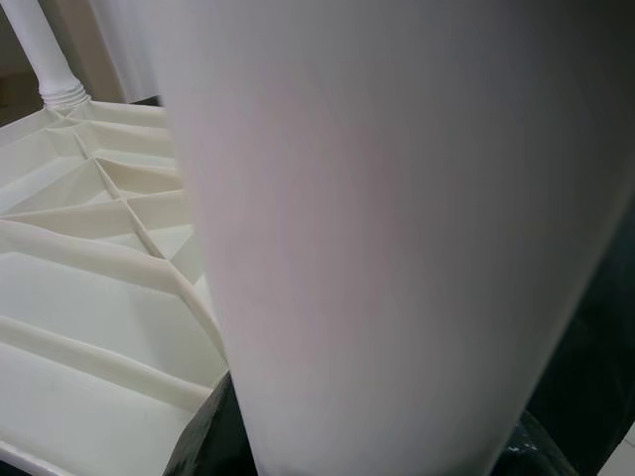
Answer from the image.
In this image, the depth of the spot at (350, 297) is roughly 4.7 centimetres.
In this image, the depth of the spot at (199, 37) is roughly 4.0 centimetres.
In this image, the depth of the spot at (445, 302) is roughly 4.6 centimetres.
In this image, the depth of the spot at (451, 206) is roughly 4.1 centimetres.
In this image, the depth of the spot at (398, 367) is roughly 5.1 centimetres.
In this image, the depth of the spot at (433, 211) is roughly 4.2 centimetres.
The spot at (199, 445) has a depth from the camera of 6.2 centimetres.
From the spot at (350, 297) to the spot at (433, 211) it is 1.4 centimetres.
